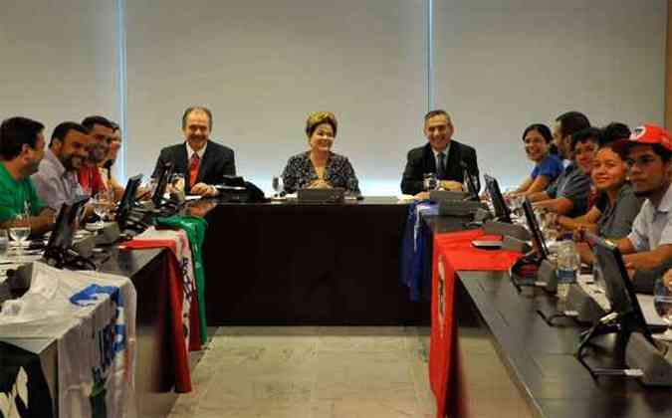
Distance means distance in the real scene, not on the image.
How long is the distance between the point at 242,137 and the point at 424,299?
372 centimetres

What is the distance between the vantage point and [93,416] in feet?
7.64

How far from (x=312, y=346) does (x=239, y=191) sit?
1310 millimetres

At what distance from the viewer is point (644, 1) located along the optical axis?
8.23 metres

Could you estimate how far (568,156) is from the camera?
5492mm

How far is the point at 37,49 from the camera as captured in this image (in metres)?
8.33

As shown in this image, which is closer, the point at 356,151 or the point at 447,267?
the point at 447,267

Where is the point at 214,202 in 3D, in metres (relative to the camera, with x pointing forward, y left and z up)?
(5.73, 0.75, 0.04)

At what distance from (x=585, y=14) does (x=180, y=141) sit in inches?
151

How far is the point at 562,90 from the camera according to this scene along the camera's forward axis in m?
8.31

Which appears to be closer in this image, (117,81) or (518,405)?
(518,405)

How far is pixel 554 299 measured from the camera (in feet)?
8.79

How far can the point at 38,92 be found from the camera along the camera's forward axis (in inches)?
329

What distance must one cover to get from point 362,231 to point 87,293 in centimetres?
330

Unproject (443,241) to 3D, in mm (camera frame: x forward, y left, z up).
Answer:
(3955, -460, -139)

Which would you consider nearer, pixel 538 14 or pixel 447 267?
pixel 447 267

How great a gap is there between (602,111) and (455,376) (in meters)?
5.62

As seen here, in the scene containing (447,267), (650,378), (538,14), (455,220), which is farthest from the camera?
(538,14)

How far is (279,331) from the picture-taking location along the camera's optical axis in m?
5.57

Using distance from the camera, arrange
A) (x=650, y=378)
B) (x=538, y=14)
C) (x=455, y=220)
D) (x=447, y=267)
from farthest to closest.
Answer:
(x=538, y=14) > (x=455, y=220) > (x=447, y=267) > (x=650, y=378)

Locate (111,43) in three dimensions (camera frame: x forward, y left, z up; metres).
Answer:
(8.40, 2.05, 1.51)

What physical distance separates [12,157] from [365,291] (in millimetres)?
2298

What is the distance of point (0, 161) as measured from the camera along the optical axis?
432 cm
